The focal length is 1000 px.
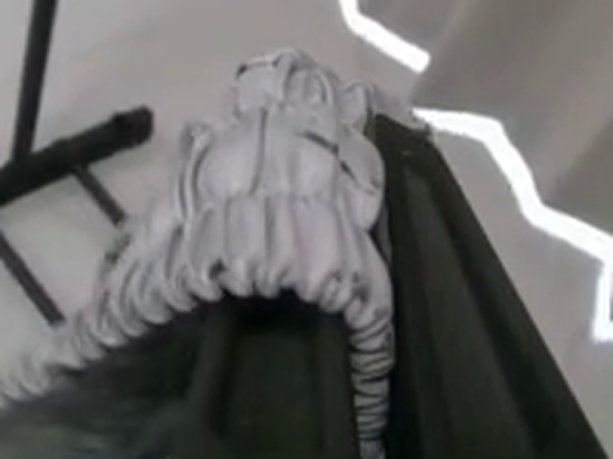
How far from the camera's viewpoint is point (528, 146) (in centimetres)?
144.7

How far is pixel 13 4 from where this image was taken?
1379mm

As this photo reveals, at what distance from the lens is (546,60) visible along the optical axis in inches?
53.90

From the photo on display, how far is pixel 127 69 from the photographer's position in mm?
1379

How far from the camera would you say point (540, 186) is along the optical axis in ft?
4.720

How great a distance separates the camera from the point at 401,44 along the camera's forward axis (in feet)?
5.003

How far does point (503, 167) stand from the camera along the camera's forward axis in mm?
1485

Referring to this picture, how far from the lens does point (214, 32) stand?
57.94 inches

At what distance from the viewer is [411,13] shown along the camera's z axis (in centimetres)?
148.5
